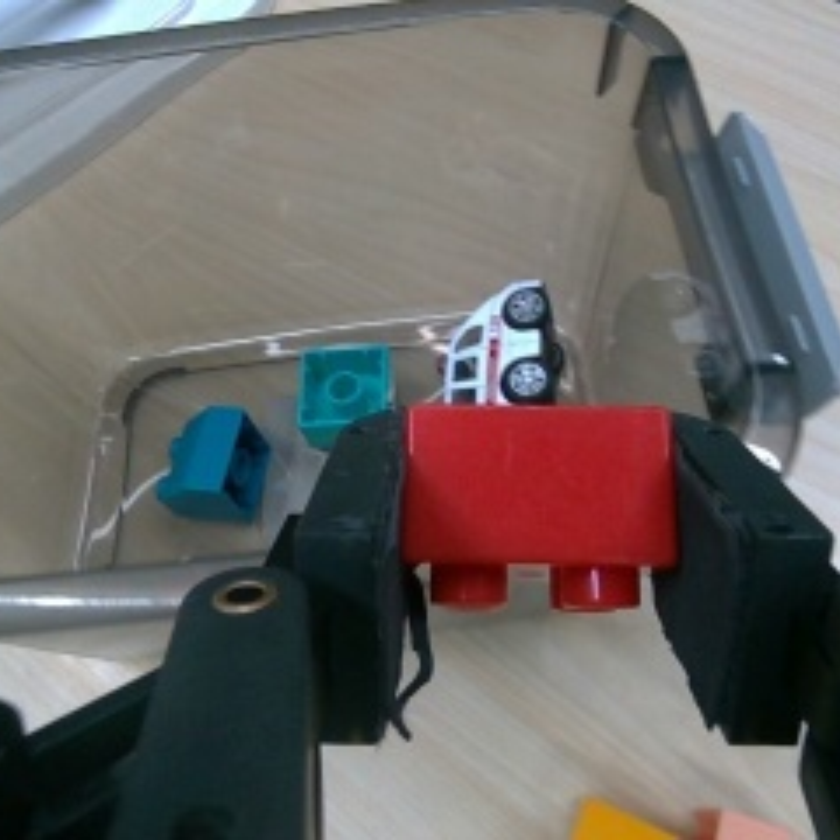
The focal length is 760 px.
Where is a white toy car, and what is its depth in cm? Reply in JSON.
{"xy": [505, 358], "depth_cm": 25.6}
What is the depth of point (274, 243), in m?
0.286
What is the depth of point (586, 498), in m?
0.087
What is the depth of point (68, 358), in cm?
30.1
